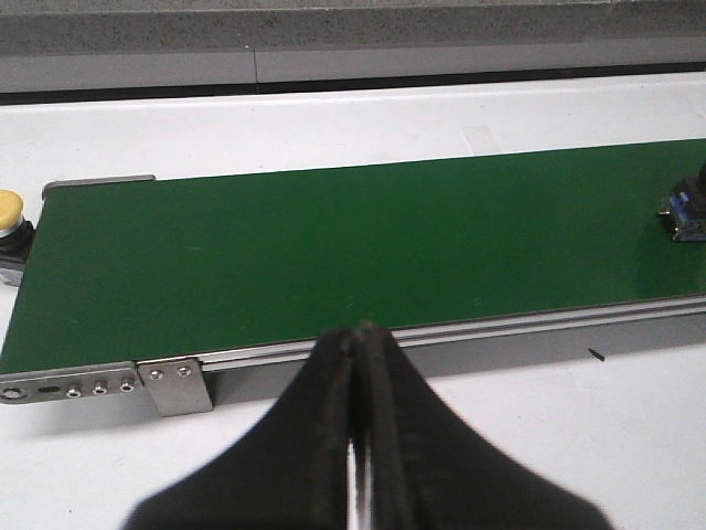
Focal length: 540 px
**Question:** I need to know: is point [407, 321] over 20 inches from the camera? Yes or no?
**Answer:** no

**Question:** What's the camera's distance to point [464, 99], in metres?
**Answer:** 0.609

